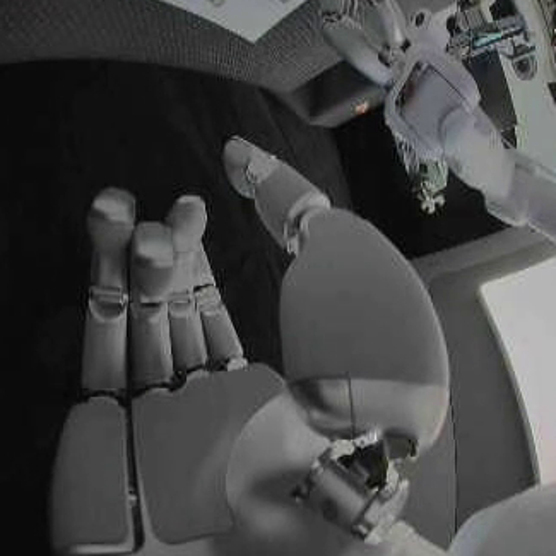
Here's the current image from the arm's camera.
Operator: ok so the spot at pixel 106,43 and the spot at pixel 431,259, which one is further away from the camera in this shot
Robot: The spot at pixel 431,259 is the more distant one.
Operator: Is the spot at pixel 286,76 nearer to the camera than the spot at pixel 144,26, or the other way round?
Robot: That's the spot at pixel 144,26.
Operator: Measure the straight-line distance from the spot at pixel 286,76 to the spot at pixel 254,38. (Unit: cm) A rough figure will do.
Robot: I'd say 29 centimetres.
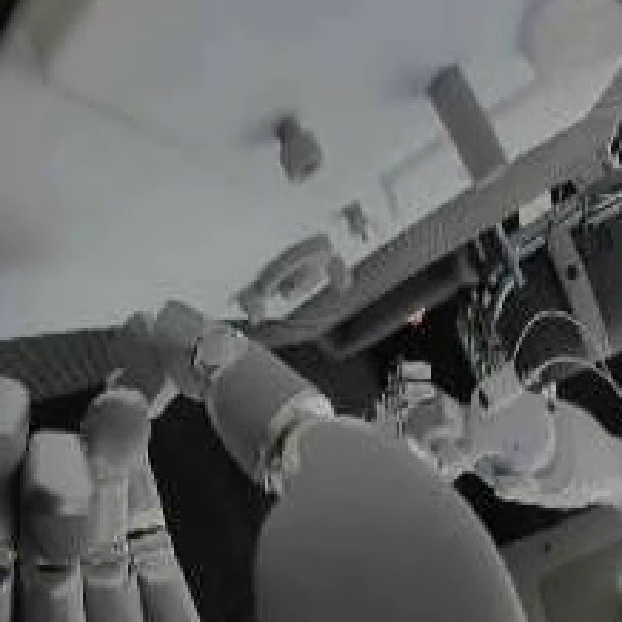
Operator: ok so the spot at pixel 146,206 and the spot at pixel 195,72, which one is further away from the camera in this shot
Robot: The spot at pixel 146,206 is the more distant one.
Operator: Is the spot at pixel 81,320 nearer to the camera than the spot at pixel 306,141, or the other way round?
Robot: That's the spot at pixel 306,141.
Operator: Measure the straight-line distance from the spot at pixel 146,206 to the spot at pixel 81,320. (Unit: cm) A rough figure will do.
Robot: I'd say 8 centimetres.
